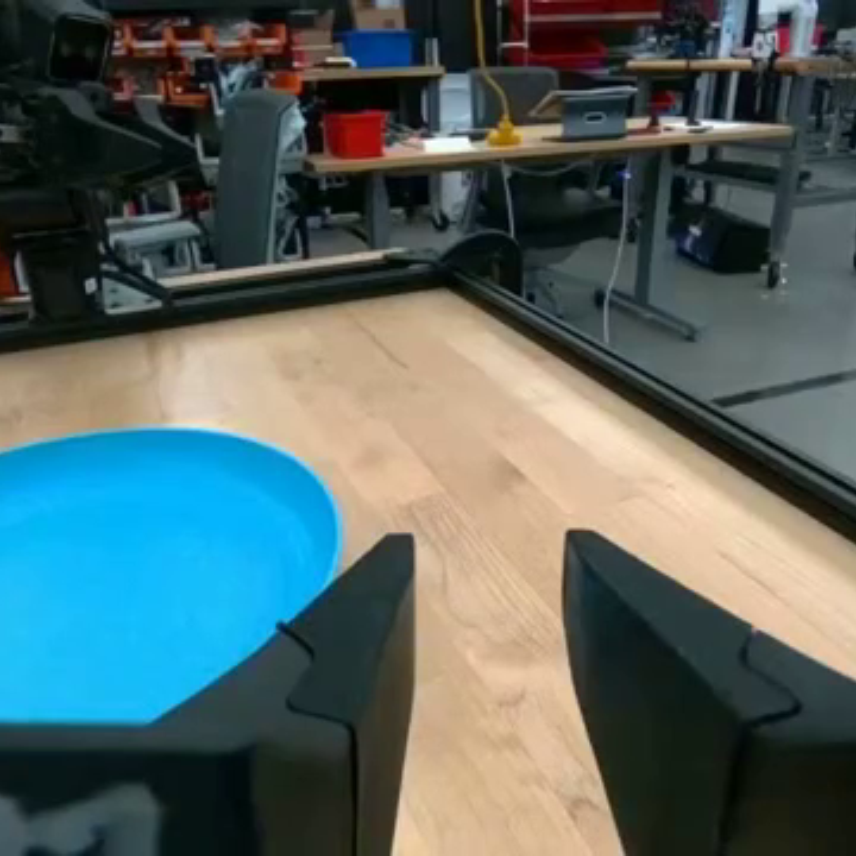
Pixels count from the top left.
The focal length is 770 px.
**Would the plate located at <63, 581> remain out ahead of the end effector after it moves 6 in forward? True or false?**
true

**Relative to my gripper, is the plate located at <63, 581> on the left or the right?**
left

